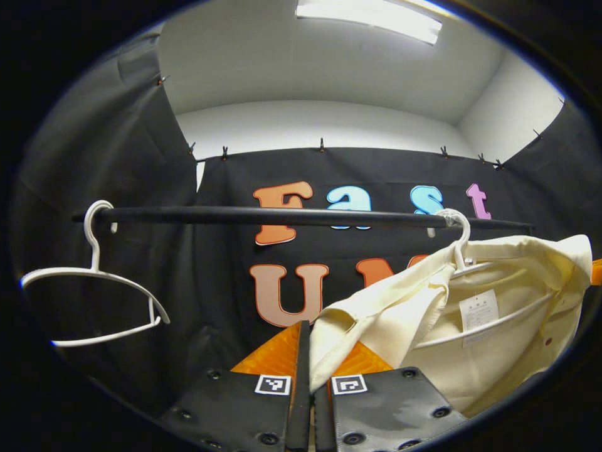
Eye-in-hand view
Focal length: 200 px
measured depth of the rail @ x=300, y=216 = 17.6 centimetres
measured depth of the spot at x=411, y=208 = 76.9 centimetres
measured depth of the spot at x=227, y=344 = 67.9 centimetres
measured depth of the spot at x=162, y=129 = 55.5 centimetres
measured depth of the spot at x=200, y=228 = 82.5 centimetres
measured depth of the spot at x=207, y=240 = 81.9 centimetres
